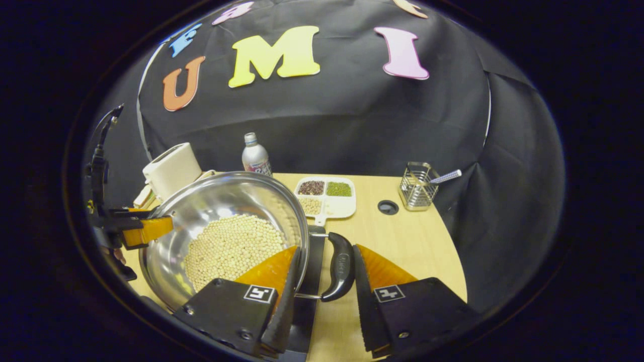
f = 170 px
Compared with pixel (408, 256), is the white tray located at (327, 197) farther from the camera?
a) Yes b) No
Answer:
a
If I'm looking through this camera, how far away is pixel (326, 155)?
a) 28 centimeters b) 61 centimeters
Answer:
b
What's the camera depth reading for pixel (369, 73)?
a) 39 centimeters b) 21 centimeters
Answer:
a
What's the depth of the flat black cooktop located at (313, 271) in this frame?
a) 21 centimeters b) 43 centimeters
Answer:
a
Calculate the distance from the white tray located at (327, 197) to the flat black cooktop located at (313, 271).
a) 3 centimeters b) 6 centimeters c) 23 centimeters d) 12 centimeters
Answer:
c
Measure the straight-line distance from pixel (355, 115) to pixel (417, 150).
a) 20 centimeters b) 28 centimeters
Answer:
b
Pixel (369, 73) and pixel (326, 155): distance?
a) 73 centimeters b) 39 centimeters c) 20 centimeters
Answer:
b
